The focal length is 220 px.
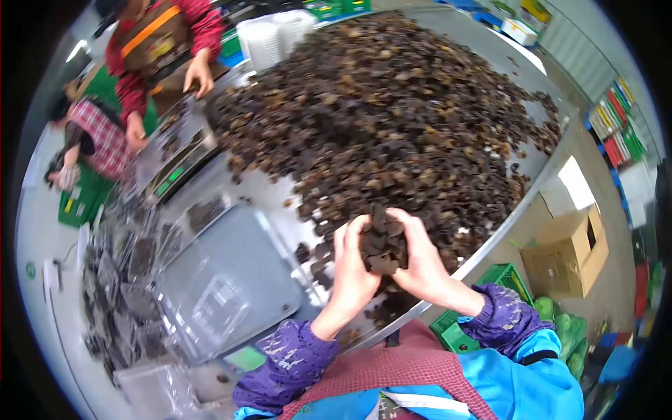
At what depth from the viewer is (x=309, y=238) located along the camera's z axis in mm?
497

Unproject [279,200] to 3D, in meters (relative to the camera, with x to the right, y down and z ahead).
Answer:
(-0.162, -0.036, 0.542)

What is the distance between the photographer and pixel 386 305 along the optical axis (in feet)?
1.468

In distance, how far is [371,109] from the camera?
1.507 ft

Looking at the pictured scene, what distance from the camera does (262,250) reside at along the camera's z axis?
40.1 cm

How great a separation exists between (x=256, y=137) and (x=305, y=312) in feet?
1.562

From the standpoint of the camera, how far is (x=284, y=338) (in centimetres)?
24.9

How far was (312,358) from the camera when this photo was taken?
23.0cm

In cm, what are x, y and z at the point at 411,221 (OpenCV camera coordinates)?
(9.1, 1.0, 27.7)

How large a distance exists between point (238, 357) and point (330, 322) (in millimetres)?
291

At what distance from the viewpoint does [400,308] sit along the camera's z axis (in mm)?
441

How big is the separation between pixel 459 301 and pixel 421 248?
3.72 inches

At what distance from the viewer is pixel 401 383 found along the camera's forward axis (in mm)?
192

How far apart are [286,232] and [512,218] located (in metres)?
0.586

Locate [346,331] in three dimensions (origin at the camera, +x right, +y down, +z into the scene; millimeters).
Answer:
(9, 265, 436)

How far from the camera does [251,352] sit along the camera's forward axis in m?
0.359

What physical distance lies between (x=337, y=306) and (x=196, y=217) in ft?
1.576

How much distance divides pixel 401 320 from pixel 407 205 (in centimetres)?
25.0
